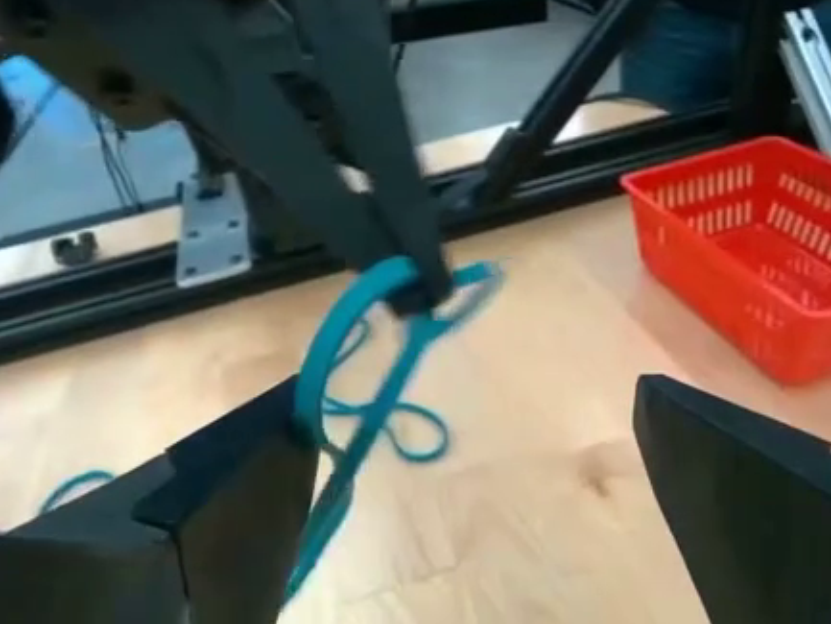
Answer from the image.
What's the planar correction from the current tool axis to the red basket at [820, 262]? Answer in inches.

8.7 right; 1.8 down

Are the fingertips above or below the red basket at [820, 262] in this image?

below

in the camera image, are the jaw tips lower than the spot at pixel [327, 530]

no

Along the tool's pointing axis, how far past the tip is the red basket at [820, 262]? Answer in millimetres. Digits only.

254

